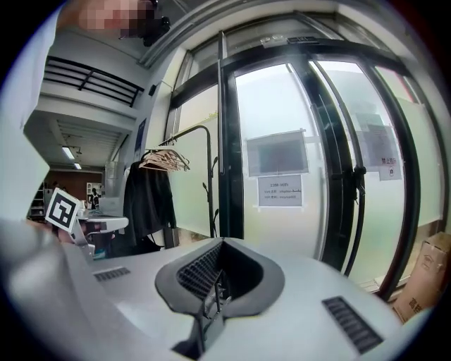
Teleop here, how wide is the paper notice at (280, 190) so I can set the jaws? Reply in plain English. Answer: The estimated width of the paper notice at (280, 190) is 20.8 centimetres.
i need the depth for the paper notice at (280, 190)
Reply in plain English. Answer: Along the camera's viewing axis, the paper notice at (280, 190) is 67.6 centimetres out.
